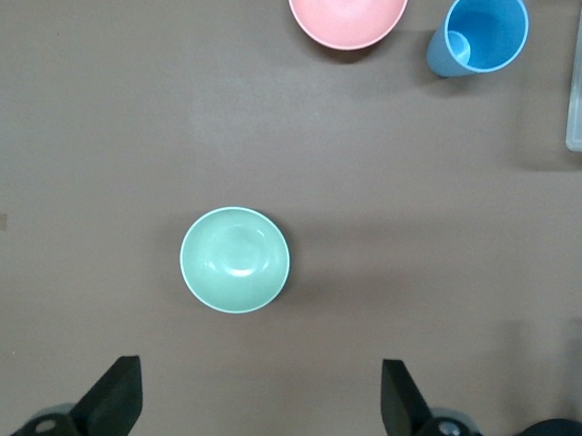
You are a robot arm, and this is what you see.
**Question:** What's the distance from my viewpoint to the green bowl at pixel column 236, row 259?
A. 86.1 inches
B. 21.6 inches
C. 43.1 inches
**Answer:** B

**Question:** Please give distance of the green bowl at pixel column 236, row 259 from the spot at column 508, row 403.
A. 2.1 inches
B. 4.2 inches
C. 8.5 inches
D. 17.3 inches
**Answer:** D

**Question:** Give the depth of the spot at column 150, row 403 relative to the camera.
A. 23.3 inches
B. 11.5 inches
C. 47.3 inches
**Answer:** A

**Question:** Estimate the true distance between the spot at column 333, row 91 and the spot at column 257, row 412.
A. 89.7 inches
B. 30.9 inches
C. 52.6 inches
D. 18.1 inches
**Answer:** D

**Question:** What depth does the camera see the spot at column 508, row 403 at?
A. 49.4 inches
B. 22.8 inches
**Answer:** B

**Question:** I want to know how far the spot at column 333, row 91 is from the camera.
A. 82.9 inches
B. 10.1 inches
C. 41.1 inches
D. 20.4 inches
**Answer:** D

